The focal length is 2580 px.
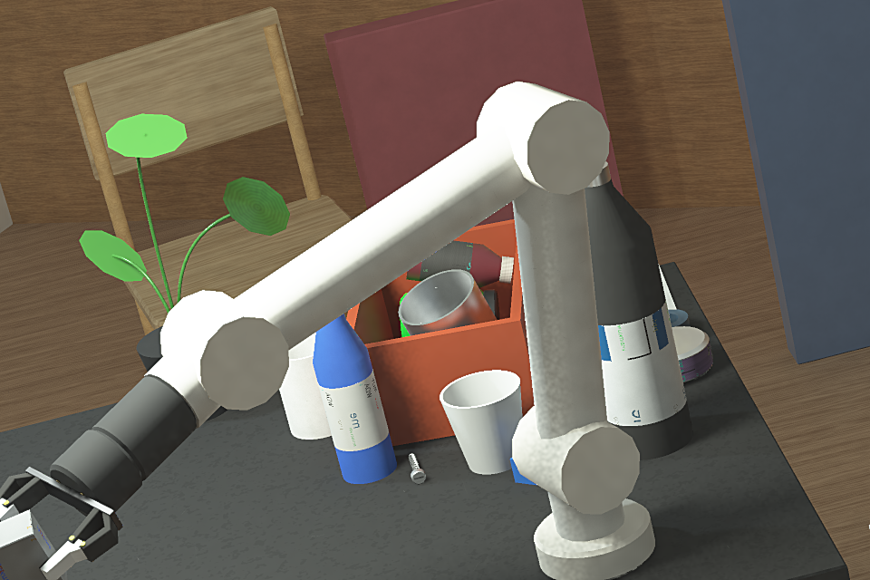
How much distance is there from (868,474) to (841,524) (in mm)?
172

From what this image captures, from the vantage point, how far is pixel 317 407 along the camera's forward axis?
286.7cm

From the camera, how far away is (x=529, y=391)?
2.778m

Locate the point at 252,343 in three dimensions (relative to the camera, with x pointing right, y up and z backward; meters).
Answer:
(-0.161, -0.048, -2.278)

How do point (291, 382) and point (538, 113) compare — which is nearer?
point (538, 113)

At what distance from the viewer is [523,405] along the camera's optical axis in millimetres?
2785

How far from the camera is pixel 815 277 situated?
4.882 m

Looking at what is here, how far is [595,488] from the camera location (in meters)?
2.414

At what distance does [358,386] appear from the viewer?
2711mm

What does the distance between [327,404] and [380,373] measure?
8.2 centimetres

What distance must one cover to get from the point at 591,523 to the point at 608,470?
6.0cm

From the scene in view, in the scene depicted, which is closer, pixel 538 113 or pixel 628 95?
pixel 538 113

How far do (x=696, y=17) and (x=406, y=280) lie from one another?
8.796ft

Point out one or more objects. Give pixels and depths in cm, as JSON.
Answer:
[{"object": "bottle", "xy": [352, 403], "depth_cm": 271.5}, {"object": "cup", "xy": [485, 418], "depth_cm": 266.7}]

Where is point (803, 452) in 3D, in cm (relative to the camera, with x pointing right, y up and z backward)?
(66.0, -29.1, -461.5)

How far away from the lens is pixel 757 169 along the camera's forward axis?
4.836m

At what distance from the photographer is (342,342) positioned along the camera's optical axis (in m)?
2.699

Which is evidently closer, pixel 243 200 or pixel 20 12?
pixel 243 200
